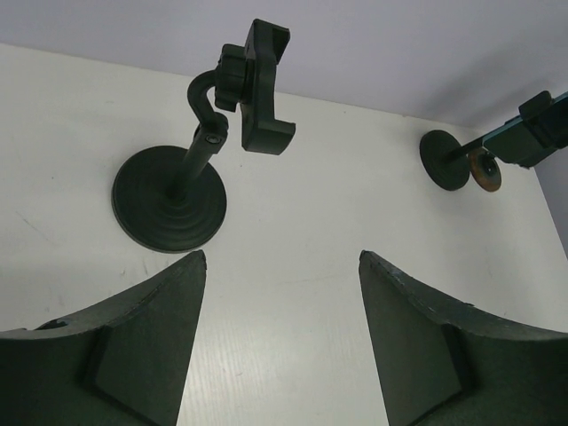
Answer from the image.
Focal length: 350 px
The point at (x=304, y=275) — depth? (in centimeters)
41.1 cm

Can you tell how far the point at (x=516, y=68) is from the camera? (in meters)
0.524 m

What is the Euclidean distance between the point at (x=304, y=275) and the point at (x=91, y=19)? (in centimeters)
33.6 cm

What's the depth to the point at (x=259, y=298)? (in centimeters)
37.5 cm

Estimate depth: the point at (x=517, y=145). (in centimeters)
47.4 cm

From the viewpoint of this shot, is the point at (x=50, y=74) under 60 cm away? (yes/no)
yes

